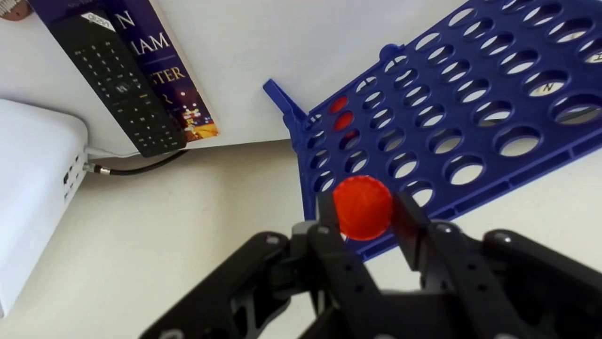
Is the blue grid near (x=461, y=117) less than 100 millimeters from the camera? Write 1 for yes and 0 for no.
0
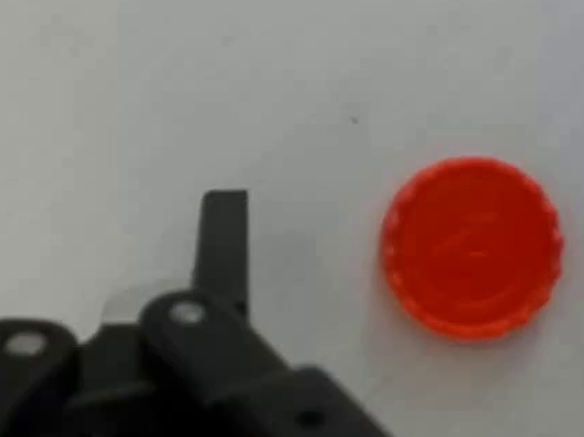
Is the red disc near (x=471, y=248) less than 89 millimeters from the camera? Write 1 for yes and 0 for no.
0
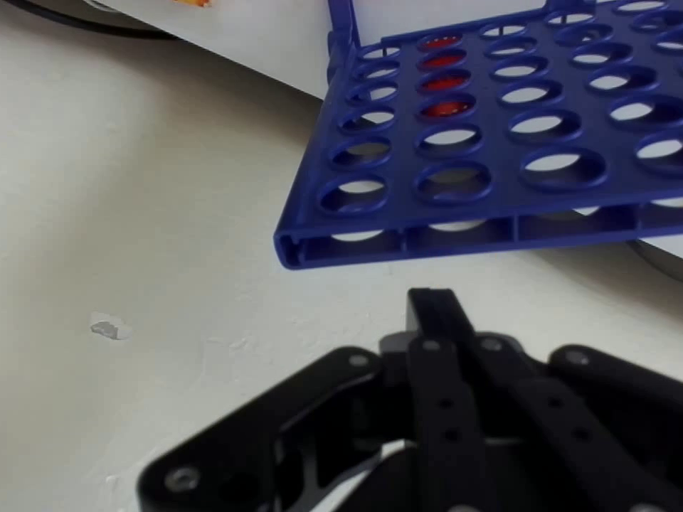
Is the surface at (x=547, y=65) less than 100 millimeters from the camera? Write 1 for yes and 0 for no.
0
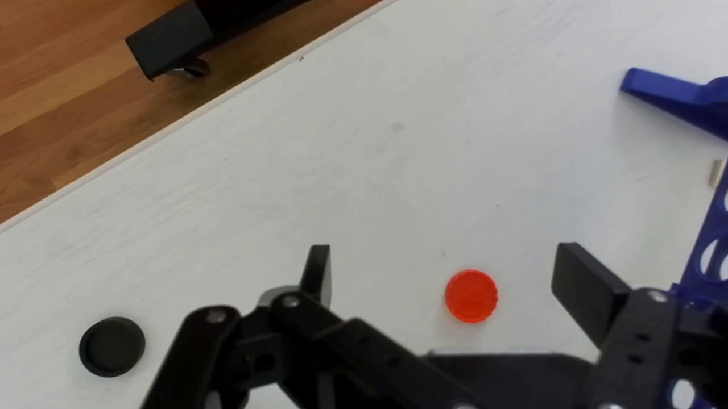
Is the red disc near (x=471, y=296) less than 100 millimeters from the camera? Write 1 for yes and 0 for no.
0
